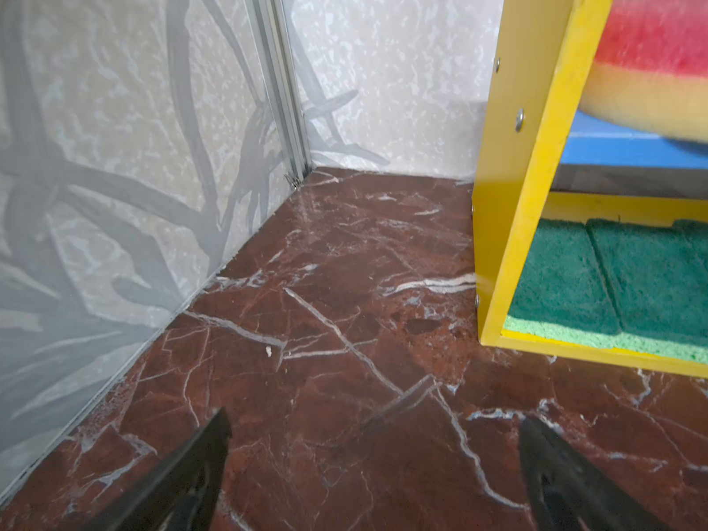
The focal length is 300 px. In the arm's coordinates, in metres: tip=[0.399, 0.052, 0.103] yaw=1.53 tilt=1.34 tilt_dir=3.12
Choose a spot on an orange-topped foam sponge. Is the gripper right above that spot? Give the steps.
Orange-topped foam sponge: at (694, 74)
Where the gripper would land: (382, 519)
Error right in the picture ~ 0.117 m
Error up in the picture ~ 0.078 m
Picture right, in the arm's axes = (cos(yaw), sin(yaw)) = (cos(1.53), sin(1.53)) = (0.041, 0.999)
Picture up, in the arm's axes = (-sin(yaw), cos(yaw)) = (-0.999, 0.041)
Move = error right * picture right + error up * picture up = 0.117 * (0.041, 0.999) + 0.078 * (-0.999, 0.041) = (-0.073, 0.120) m
Goal = tip + move = (0.399, 0.052) + (-0.073, 0.120) = (0.326, 0.172) m
Length of the move = sqrt((-0.073)**2 + 0.120**2) = 0.140 m
Lined up (within 0.02 m)? 0.140 >= 0.02, so no
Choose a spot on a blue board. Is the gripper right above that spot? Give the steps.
Blue board: at (600, 144)
Where the gripper would land: (382, 519)
Error right in the picture ~ 0.098 m
Error up in the picture ~ 0.083 m
Picture right, in the arm's axes = (cos(yaw), sin(yaw)) = (cos(1.53), sin(1.53)) = (0.041, 0.999)
Picture up, in the arm's axes = (-sin(yaw), cos(yaw)) = (-0.999, 0.041)
Move = error right * picture right + error up * picture up = 0.098 * (0.041, 0.999) + 0.083 * (-0.999, 0.041) = (-0.079, 0.101) m
Goal = tip + move = (0.399, 0.052) + (-0.079, 0.101) = (0.320, 0.153) m
Length of the move = sqrt((-0.079)**2 + 0.101**2) = 0.128 m
Lined up (within 0.02 m)? 0.128 >= 0.02, so no
